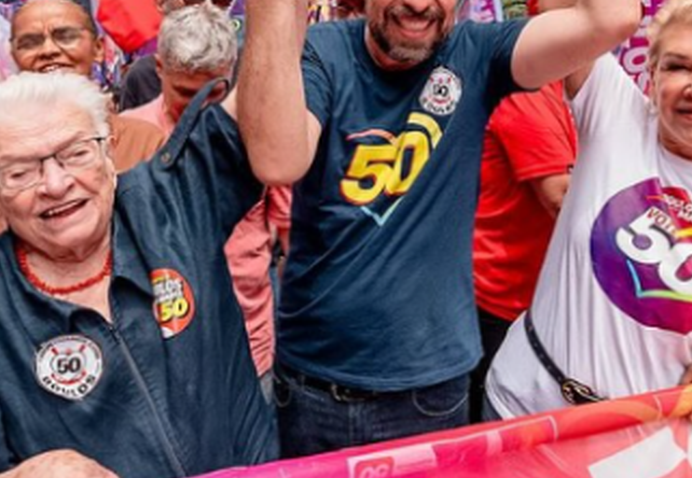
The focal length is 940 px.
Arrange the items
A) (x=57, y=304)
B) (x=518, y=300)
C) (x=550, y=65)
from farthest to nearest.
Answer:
1. (x=518, y=300)
2. (x=550, y=65)
3. (x=57, y=304)

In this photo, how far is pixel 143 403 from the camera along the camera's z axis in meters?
1.63

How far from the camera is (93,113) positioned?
175 centimetres

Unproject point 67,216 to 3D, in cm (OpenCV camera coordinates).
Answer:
(-48, -4, 165)

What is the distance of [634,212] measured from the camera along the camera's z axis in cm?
197

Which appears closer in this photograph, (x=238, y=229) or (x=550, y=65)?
(x=550, y=65)

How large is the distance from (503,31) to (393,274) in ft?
1.89

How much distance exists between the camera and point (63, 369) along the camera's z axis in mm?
1603

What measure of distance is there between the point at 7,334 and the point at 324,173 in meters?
0.70

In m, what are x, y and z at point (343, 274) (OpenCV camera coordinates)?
(0.00, 0.07, 1.97)

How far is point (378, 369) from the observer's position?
79.4 inches

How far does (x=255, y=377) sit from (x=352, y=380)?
0.23 meters

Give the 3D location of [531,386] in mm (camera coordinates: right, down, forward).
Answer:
(411, 326, 2089)

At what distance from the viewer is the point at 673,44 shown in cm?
197

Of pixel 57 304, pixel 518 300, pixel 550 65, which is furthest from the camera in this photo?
pixel 518 300

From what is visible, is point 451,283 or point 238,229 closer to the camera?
point 451,283

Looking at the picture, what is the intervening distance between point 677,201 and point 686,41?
339 mm

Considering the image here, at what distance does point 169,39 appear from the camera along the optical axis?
2998 mm

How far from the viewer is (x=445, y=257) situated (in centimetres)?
202

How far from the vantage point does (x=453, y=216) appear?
2.00 meters

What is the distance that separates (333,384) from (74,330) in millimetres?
646

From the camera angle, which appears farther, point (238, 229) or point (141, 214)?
point (238, 229)
